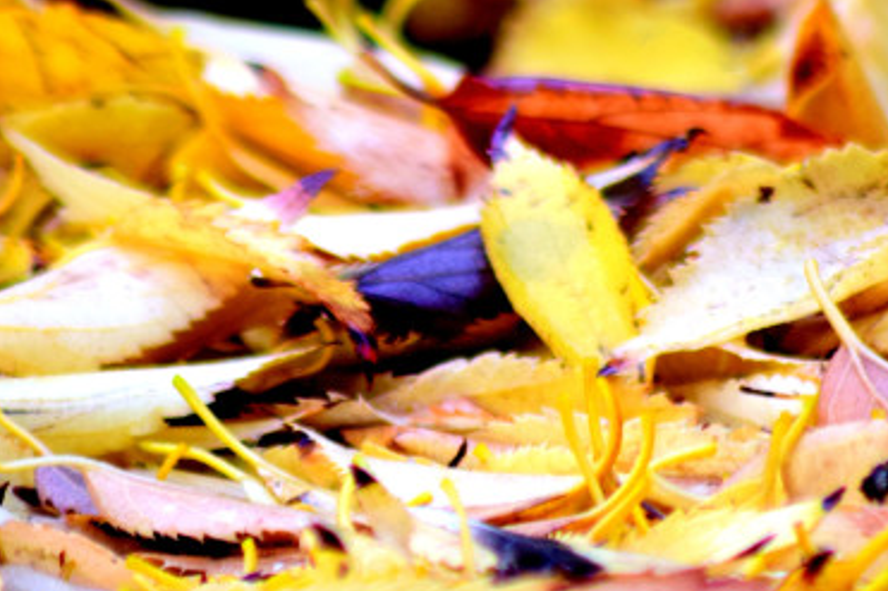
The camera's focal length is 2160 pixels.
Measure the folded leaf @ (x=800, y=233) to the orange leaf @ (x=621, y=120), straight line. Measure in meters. As the crow flies, the folded leaf @ (x=800, y=233) to the orange leaf @ (x=621, y=120) is 0.045 m.
